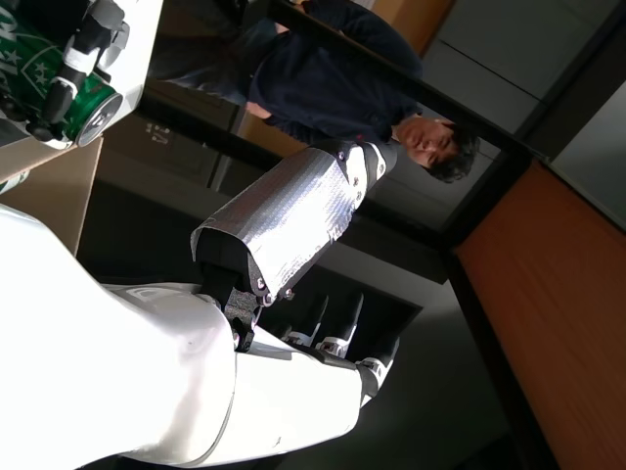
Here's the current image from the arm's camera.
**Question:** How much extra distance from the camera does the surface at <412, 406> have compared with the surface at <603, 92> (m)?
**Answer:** It's 1.77 m deeper.

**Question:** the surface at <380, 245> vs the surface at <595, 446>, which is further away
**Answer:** The surface at <380, 245> is further away.

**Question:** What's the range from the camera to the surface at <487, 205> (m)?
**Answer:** 0.91 m, roughly.

